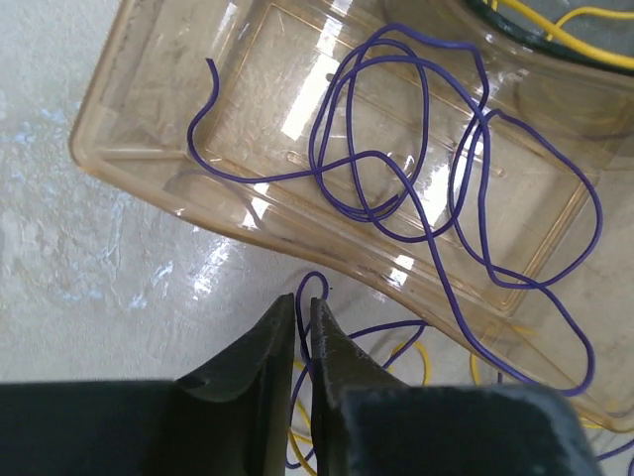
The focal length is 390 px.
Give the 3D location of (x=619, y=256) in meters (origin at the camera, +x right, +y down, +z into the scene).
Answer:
(0.110, 0.006, 0.142)

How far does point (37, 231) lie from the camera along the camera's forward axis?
15.5cm

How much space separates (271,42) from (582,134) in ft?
0.41

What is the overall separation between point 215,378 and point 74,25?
0.14 metres

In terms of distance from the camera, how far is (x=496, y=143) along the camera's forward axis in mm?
149

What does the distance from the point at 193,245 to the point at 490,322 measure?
0.13m

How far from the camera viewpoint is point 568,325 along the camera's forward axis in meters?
0.15

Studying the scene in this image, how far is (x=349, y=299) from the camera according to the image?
16.3cm

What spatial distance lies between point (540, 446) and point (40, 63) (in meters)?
0.19

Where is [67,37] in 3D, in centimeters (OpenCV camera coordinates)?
(-9.5, -7.6, 14.2)

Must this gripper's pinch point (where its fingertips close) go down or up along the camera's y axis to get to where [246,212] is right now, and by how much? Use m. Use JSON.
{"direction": "up", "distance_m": 0.036}

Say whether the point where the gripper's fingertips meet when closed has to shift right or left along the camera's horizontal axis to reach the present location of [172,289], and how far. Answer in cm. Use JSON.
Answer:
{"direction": "left", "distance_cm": 5.5}

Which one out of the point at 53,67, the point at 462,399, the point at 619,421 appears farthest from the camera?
the point at 53,67

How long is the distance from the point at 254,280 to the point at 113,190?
66 mm

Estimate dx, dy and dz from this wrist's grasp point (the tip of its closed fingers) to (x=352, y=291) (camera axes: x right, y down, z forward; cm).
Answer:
(2.0, -0.4, 1.4)

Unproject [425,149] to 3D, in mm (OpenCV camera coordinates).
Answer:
(39, -35, 148)

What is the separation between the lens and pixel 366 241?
15.6cm

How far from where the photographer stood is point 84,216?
0.506 ft

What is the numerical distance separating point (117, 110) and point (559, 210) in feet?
0.53

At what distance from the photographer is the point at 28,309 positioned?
0.529 feet

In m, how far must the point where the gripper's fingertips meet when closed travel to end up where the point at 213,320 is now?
0.04

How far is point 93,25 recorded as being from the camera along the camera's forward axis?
14.1cm

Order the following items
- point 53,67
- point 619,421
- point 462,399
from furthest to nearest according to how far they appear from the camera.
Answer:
point 53,67, point 619,421, point 462,399

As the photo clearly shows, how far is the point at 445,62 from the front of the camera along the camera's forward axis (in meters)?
0.14

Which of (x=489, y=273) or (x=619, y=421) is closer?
(x=619, y=421)

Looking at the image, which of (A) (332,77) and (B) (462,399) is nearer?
(B) (462,399)

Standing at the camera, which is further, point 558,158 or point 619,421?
point 558,158
